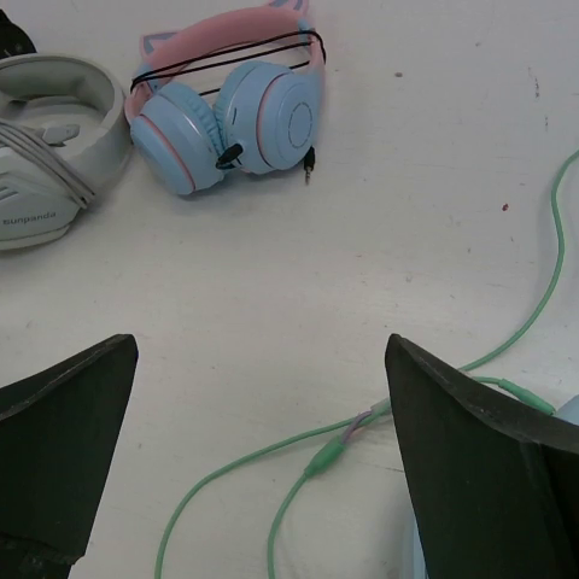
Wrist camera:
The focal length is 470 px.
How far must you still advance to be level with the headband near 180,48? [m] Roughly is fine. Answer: 0.38
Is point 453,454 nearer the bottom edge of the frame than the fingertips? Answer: yes
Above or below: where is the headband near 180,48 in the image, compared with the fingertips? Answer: above
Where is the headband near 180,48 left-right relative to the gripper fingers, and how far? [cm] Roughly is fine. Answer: 9 left
